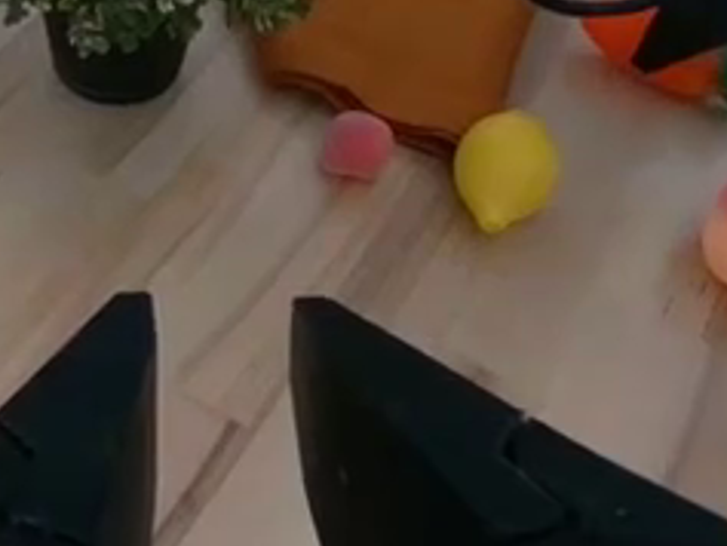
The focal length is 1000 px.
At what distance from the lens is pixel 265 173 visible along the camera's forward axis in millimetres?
461

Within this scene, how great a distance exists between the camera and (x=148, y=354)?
88mm

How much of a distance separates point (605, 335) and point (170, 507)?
0.643ft

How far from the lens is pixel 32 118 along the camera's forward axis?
0.450 meters

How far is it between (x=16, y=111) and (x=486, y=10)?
25.3 centimetres

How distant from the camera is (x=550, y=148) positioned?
45.5 cm

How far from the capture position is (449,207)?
0.470 meters

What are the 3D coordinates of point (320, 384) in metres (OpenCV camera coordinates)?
(-0.004, 0.010, 0.096)

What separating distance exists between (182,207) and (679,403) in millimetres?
216

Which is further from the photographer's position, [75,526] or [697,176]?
[697,176]

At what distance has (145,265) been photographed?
0.418 m

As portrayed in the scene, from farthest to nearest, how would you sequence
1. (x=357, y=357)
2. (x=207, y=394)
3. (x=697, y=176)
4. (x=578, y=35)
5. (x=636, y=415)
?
(x=578, y=35)
(x=697, y=176)
(x=636, y=415)
(x=207, y=394)
(x=357, y=357)

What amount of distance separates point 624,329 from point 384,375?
37.8 cm

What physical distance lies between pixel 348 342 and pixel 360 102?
1.292 feet

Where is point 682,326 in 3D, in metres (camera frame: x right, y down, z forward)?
(0.129, 0.021, 0.458)

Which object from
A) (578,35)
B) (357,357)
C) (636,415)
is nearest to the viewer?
(357,357)

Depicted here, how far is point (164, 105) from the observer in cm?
47.2

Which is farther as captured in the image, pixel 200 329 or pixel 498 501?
pixel 200 329

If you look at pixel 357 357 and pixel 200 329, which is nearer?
pixel 357 357

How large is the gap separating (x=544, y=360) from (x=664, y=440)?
0.168 ft

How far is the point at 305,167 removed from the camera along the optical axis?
468mm

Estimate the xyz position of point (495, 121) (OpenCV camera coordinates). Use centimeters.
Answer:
(5.5, -6.7, 45.4)

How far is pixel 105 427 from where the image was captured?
0.239 feet
